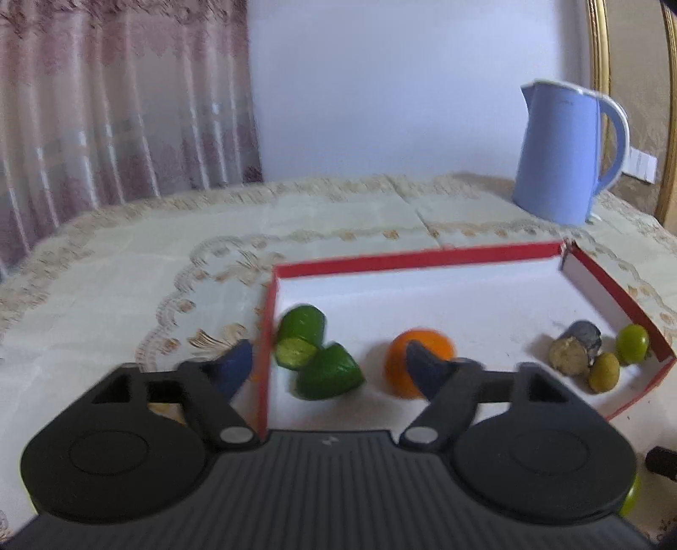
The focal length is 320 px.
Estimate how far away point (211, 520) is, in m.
0.036
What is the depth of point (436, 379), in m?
0.103
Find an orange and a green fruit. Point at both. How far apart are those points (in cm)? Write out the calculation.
Orange: pixel (396, 354), depth: about 17.3 cm
Green fruit: pixel (332, 373), depth: about 17.3 cm
Difference in the image plane: about 3.8 cm
Depth difference = 17.3 - 17.3 = 0.0 cm
Distance = sqrt(difference in the image plane^2 + depth difference^2) = sqrt(3.8^2 + 0.0^2) = 3.8 cm
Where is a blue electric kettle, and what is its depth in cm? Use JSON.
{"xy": [558, 182], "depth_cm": 38.8}
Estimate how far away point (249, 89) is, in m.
1.083
